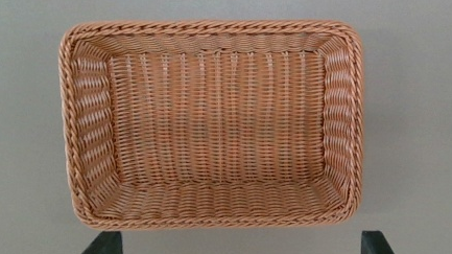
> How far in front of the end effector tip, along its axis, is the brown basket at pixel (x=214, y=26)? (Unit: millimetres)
284 millimetres.
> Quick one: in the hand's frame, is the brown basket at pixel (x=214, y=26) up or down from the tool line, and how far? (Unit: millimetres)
Up 103 millimetres.
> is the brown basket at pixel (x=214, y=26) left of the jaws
Yes.
